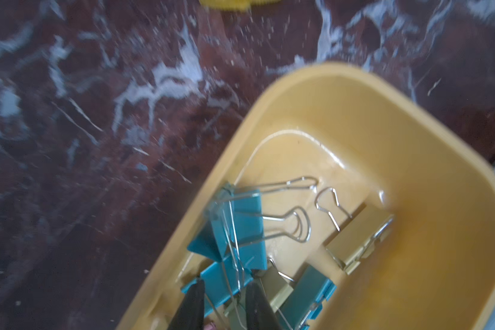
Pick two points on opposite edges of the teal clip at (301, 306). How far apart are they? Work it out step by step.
Real size ≈ 4.1 cm
Edge pixels: (289, 325), (323, 275)
Apparent size = √((323 - 289)² + (325 - 275)²) = 60 px
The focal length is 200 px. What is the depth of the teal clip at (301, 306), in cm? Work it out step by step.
Depth = focal length · real size / apparent size = 200 · 4.1 / 60 = 13.7 cm
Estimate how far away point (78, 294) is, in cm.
15.8
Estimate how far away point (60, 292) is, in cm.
15.7
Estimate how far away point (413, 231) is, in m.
0.155
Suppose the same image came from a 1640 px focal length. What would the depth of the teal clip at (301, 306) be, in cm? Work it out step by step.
Depth = focal length · real size / apparent size = 1640 · 4.1 / 60 = 112.1 cm
